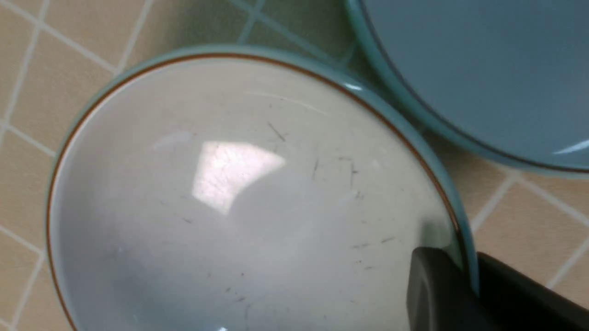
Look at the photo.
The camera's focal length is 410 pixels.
From the viewpoint of this shot, is the spot at pixel [358, 141] under 5.8 centimeters away? Reply YES or NO.
Answer:
NO
If I drew a straight line from the spot at pixel [175, 188] to the spot at pixel [400, 95], how long would it be? I need it in cm.
Answer:
7.8 centimeters
Give me the range from the camera to the spot at pixel [175, 188]. I need it in cm.
Answer:
13.5 centimeters
What is the distance between the camera and the spot at pixel [400, 95]? I need it in cm.
Answer:
13.2 centimeters
